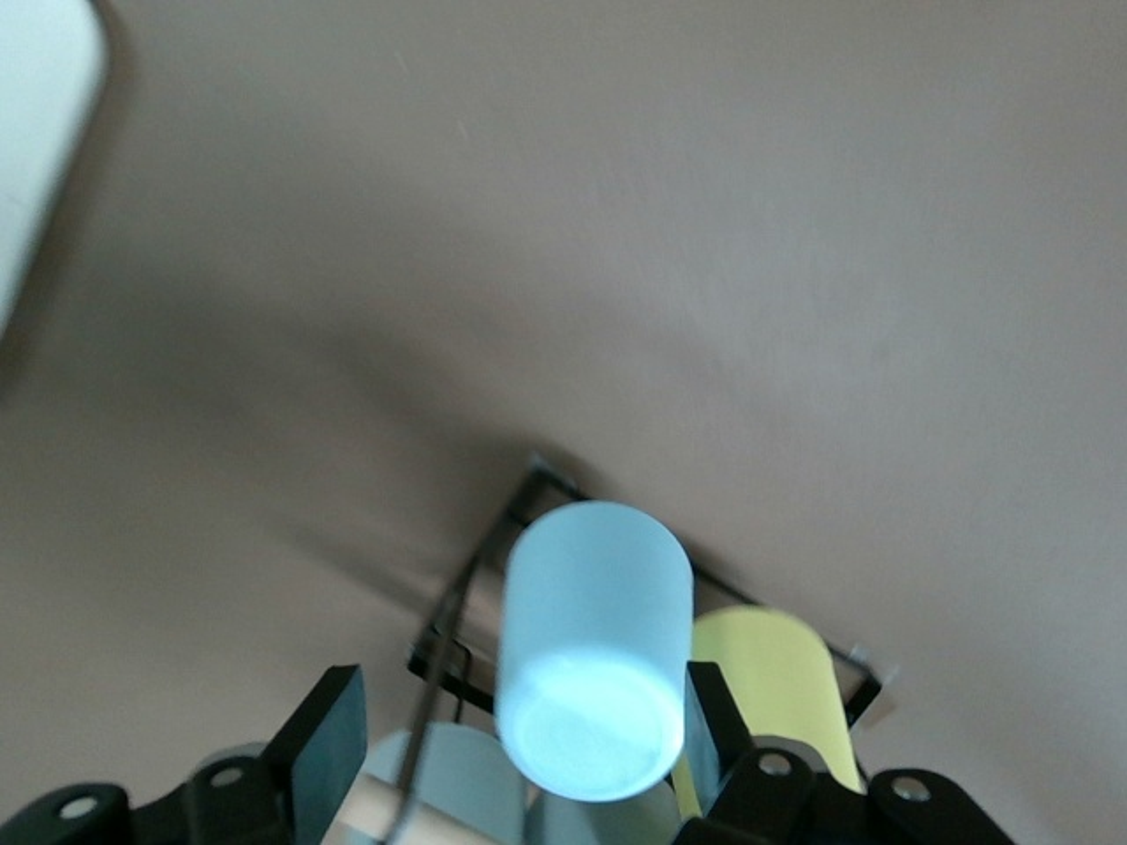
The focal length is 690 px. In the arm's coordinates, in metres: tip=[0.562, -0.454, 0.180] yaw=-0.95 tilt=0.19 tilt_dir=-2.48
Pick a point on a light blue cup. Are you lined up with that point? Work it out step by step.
Light blue cup: at (596, 625)
Where the gripper would land: (539, 519)
Offset right in the picture ≈ 0.019 m
Offset up in the picture ≈ -0.013 m
Picture right, in the arm's axes = (cos(yaw), sin(yaw)) = (cos(-0.95), sin(-0.95)) = (0.582, -0.813)
Picture up, in the arm's axes = (-sin(yaw), cos(yaw)) = (0.813, 0.582)
Move = offset right · picture right + offset up · picture up = 0.019 · (0.582, -0.813) + (-0.013) · (0.813, 0.582) = (0.000, -0.023) m
New position = tip + move = (0.562, -0.454) + (0.000, -0.023) = (0.562, -0.477) m
Length of the move = √(0.000² + (-0.023)²) = 0.023 m
Lined up (within 0.02 m)? 0.023 ≥ 0.02, so no
